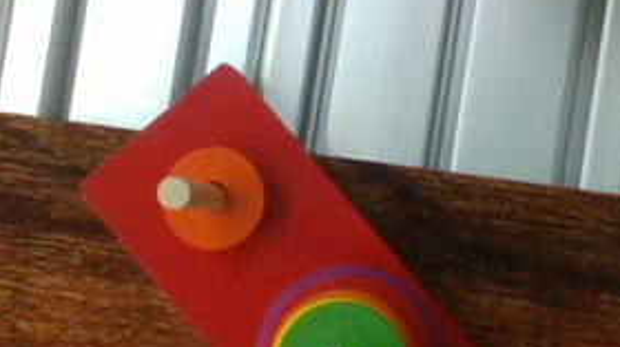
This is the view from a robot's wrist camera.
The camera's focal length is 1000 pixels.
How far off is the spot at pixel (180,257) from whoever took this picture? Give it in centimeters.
Roughly 29.5 cm.
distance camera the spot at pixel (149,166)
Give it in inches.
Maybe 11.7 in.
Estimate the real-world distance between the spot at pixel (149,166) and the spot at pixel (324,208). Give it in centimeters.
Just about 5.3 cm.
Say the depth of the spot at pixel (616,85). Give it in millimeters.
Around 300 mm.
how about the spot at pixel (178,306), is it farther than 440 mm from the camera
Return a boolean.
False
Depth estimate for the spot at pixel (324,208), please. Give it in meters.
It's about 0.291 m away.
